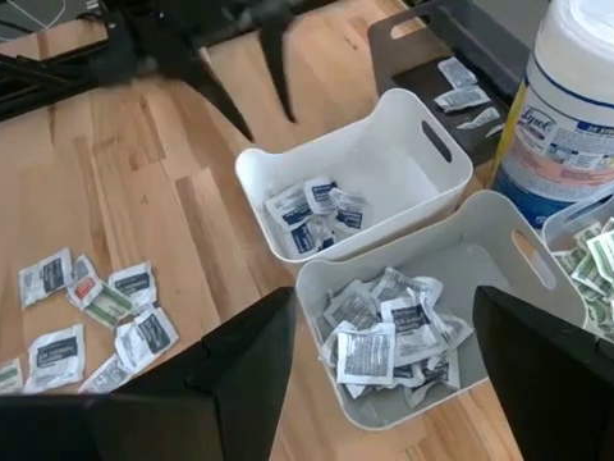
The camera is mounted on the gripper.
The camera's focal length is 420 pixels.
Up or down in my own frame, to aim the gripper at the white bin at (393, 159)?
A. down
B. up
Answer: A. down
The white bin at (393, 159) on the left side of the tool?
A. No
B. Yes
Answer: A. No
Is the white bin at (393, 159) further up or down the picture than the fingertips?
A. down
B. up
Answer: B. up
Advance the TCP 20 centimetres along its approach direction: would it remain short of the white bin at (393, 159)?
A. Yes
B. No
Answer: A. Yes
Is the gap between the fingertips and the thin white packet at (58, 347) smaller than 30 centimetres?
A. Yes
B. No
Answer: B. No
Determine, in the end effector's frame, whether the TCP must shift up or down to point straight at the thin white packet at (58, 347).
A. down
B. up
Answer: A. down
